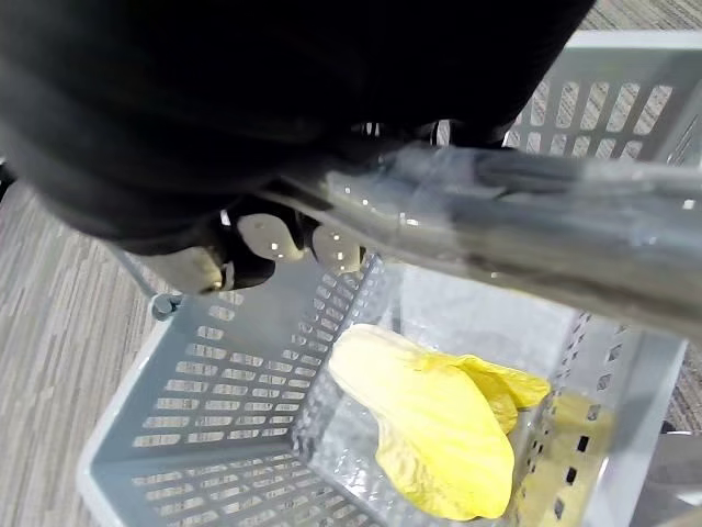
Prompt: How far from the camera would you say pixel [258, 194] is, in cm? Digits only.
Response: 7.7

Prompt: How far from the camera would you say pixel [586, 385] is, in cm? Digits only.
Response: 15.5

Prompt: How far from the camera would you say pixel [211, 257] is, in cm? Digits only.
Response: 8.8

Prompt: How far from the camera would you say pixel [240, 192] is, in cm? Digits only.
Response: 6.7

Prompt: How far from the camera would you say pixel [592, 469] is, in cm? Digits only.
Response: 10.7

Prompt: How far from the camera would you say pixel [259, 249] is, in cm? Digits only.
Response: 9.4

